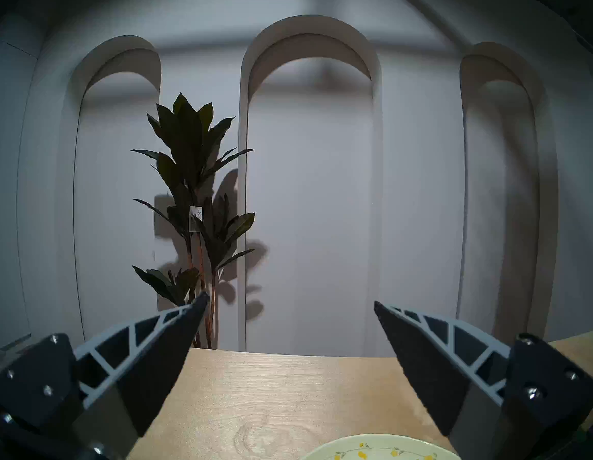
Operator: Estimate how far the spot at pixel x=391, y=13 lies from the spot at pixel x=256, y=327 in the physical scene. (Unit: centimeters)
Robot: Somewhere around 215 centimeters.
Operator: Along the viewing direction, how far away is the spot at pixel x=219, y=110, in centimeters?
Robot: Approximately 134 centimeters.
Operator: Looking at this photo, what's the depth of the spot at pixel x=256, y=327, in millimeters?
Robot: Approximately 1597 millimeters.
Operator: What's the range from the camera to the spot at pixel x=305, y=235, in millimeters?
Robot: Roughly 1557 millimeters.
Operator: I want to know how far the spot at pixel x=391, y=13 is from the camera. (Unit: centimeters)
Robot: It's about 130 centimeters away.
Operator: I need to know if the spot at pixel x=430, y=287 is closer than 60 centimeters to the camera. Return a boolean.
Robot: False
